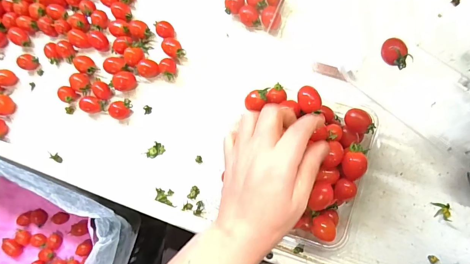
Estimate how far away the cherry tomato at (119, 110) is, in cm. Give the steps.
Endpoints: (107, 111), (131, 111)
Physical size ≈ 3.4 cm
Size in the image = 131 - 107 = 24 px
Focal length ≈ 300 px
Depth = focal length × physical size / size in the image = 300 × 3.4 / 24 = 42.5 cm
